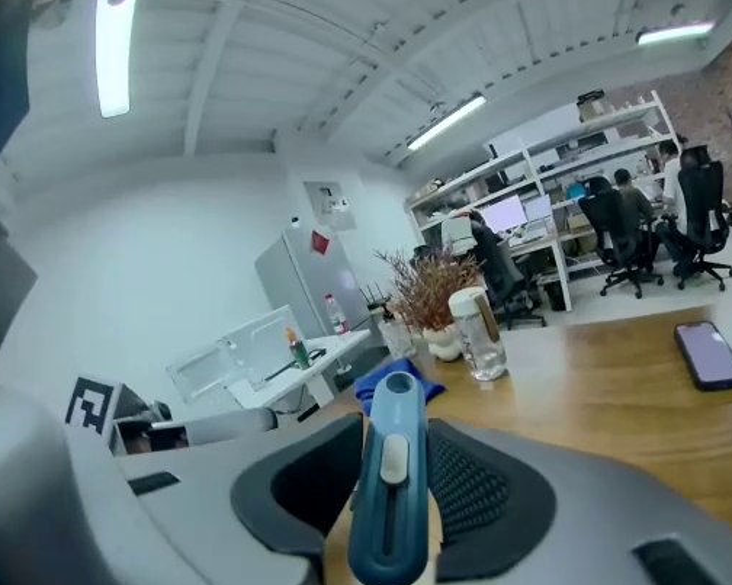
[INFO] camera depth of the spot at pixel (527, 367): 308 mm
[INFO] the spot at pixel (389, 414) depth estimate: 103 mm
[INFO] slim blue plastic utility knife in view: yes
